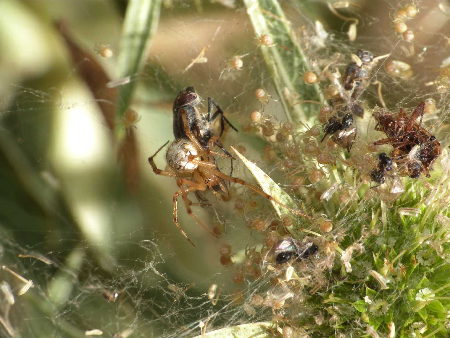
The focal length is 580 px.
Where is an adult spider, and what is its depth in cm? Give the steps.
Pixel: (198, 172)
Endpoints: (160, 147), (310, 217)
Size in the image = √((310 - 160)² + (217 - 147)²) = 166 px
Actual size ≈ 1.2 cm
Distance from the camera = focal length × actual size / size in the image = 580 × 1.2 / 166 = 4.2 cm
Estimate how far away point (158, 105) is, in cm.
5.1
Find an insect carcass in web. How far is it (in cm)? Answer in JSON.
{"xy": [408, 141], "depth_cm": 3.9}
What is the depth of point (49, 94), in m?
0.051
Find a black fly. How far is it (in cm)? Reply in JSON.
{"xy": [199, 126], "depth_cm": 4.4}
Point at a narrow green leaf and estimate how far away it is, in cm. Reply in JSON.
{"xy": [272, 192], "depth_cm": 3.9}
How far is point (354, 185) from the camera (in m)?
0.040
